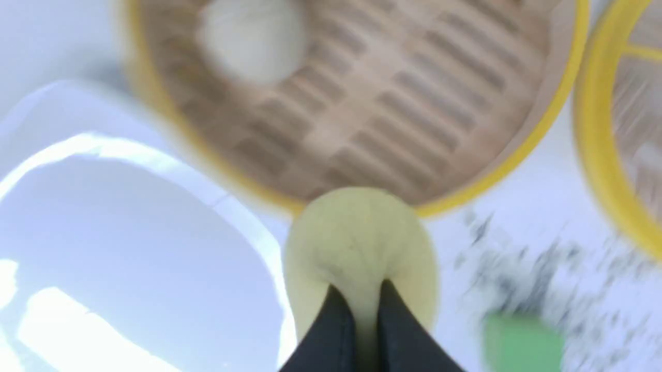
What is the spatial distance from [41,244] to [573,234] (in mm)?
338

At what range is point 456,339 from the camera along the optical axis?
0.300 m

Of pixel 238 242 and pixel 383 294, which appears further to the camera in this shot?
pixel 238 242

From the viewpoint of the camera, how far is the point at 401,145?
259 millimetres

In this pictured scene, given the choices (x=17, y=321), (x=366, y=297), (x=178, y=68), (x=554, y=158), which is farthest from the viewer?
(x=17, y=321)

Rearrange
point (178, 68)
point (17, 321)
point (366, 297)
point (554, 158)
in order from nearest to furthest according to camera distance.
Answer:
point (366, 297) < point (178, 68) < point (554, 158) < point (17, 321)

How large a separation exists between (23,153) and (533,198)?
1.041 ft

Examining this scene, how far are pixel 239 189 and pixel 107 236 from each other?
111mm

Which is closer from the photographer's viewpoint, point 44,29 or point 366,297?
point 366,297

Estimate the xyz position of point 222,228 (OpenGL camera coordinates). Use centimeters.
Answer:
(-7.3, -2.1, -28.9)

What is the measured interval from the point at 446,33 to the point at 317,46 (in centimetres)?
7.0

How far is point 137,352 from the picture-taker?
0.306m

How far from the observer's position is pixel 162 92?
249mm

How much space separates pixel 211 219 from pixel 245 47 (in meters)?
0.108

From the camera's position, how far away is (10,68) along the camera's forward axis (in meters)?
0.308

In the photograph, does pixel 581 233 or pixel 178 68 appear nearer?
pixel 178 68

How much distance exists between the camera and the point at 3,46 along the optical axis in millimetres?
307

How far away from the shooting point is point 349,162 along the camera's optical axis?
26.1 centimetres

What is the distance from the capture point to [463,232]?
11.61 inches

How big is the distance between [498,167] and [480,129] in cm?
3.0

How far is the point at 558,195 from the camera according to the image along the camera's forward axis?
29.0cm

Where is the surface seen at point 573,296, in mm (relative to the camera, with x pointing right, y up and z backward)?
(145, -63, -293)

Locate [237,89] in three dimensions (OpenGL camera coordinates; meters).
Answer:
(-0.058, 0.059, -0.262)
